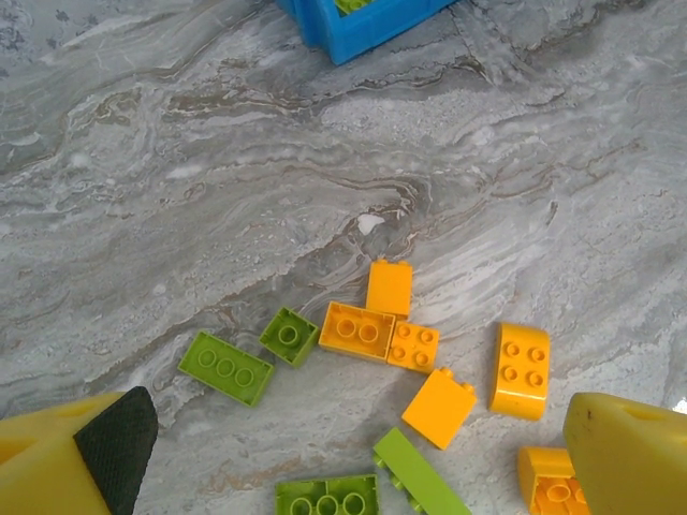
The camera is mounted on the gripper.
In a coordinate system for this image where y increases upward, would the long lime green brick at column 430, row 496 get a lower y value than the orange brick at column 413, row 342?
yes
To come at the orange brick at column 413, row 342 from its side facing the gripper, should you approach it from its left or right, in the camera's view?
left
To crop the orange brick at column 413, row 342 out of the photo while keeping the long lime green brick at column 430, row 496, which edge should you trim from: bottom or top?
top
